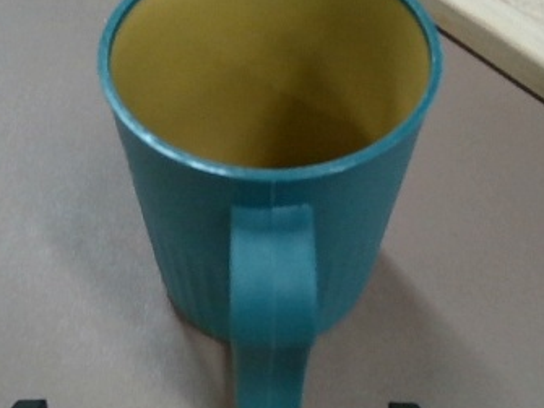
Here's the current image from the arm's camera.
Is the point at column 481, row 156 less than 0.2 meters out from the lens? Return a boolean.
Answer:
false
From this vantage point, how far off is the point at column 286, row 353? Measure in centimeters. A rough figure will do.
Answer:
14 centimeters
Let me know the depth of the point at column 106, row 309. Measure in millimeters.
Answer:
215 millimeters
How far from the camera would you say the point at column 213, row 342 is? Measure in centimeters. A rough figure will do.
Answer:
21 centimeters
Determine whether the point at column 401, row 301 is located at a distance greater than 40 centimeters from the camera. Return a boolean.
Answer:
false
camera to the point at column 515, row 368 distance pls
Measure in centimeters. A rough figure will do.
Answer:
21 centimeters
